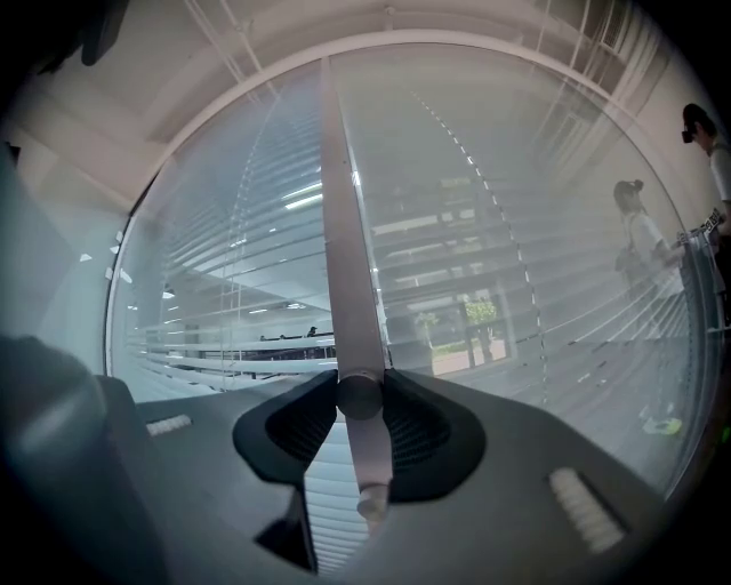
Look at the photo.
Input: Let me know the depth of the post near (342, 227). Answer in cm. Tell me briefly.
Output: Around 12.9 centimetres.
Input: How far away does the point at (329, 256) sit from the point where this was shot? Answer in cm. Tell me briefly.
Output: About 12.6 centimetres from the camera.
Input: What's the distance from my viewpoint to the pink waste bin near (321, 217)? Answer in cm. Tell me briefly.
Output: There isn't a pink waste bin in this view.
Input: What's the depth to the small round knob near (359, 393)? Answer in cm. Tell me briefly.
Output: Close to 9.9 centimetres.
